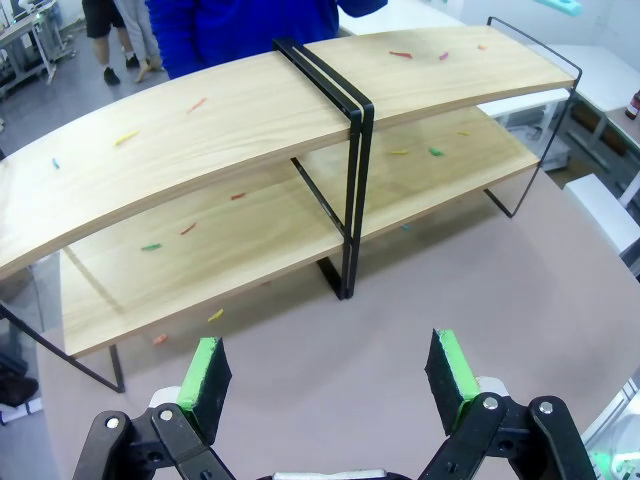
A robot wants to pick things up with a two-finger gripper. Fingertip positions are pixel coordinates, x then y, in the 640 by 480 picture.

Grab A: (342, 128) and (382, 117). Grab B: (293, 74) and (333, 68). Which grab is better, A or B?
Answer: B

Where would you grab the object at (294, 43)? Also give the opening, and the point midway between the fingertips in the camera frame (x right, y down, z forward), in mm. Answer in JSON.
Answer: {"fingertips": [[295, 80], [345, 76]], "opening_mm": 55, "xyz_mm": [1, -181, 366]}

